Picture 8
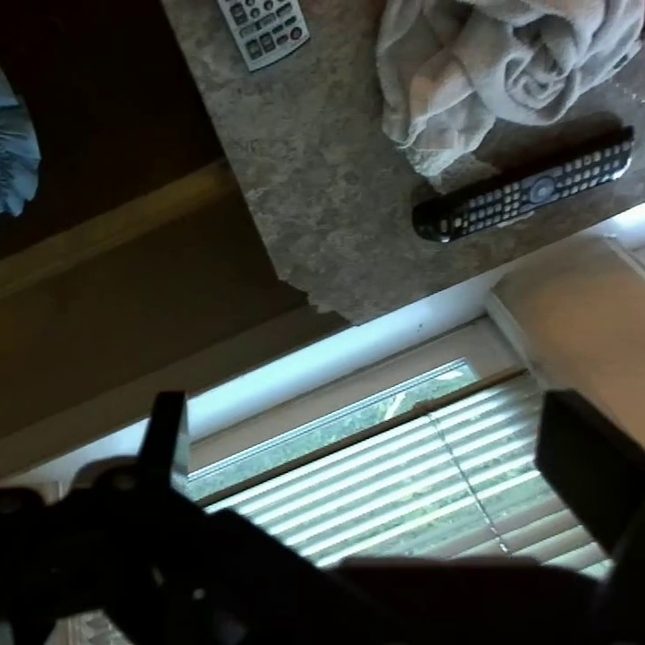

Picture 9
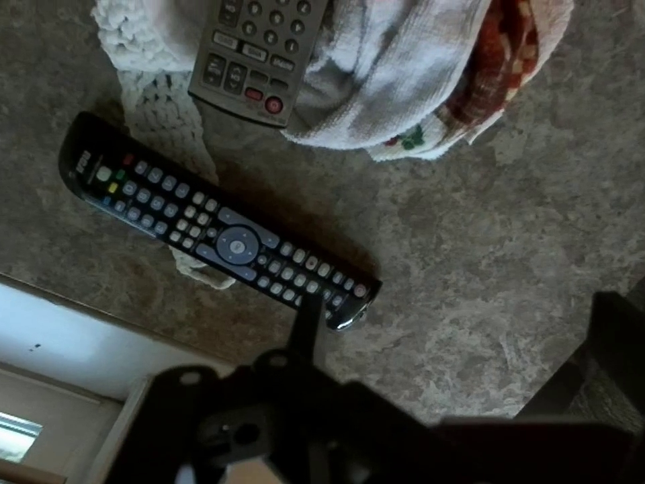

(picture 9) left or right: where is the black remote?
Left

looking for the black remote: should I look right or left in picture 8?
Right

